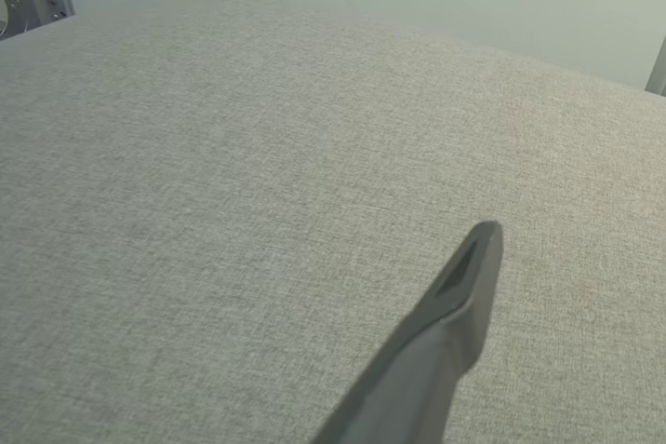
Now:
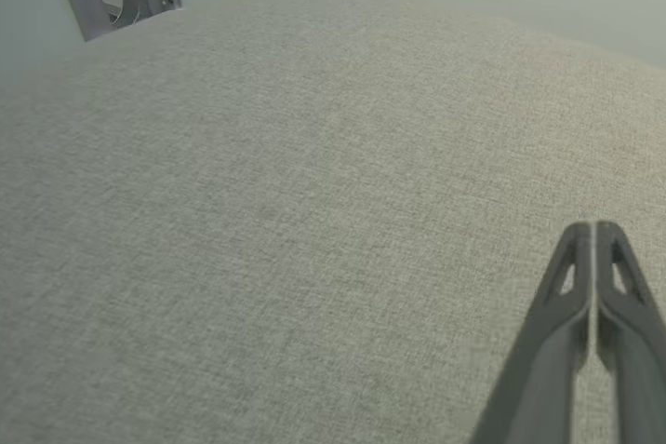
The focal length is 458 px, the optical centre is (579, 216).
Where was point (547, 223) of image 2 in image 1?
[441, 228]
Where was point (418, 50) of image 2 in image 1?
[316, 59]
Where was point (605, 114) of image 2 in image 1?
[511, 119]
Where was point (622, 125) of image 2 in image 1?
[528, 128]
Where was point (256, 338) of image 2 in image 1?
[120, 360]
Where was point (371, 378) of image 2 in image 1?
[244, 393]
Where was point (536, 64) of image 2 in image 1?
[443, 71]
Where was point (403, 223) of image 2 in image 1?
[286, 235]
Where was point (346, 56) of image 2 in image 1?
[237, 67]
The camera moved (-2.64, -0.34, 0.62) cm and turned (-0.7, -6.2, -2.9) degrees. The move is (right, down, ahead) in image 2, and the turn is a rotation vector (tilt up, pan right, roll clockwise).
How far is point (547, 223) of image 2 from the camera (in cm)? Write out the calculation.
Match in image 1: (441, 228)
Lens distortion: small
Without the rotation = (441, 228) rotated by (0.7, 6.2, 2.9) degrees = (493, 217)
Shift in x = 493 - 547 = -54 px
Pixels from centre = 493 - 579 = -86 px
Depth = (focal length * move right - pixels from centre * move ahead) / shift = (458 * (-2.64) - (-86) * 0.62) / (-54) = (-1209.12 - (-53.32)) / (-54) = -1155.8 / (-54) = 21.4 cm
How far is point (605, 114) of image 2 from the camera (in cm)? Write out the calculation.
Match in image 1: (511, 119)
Lens distortion: small
Without the rotation = (511, 119) rotated by (0.7, 6.2, 2.9) degrees = (566, 112)
Shift in x = 566 - 605 = -39 px
Pixels from centre = 566 - 579 = -13 px
Depth = (focal length * move right - pixels from centre * move ahead) / shift = (458 * (-2.64) - (-13) * 0.62) / (-39) = (-1209.12 - (-8.06)) / (-39) = -1201.06 / (-39) = 30.8 cm
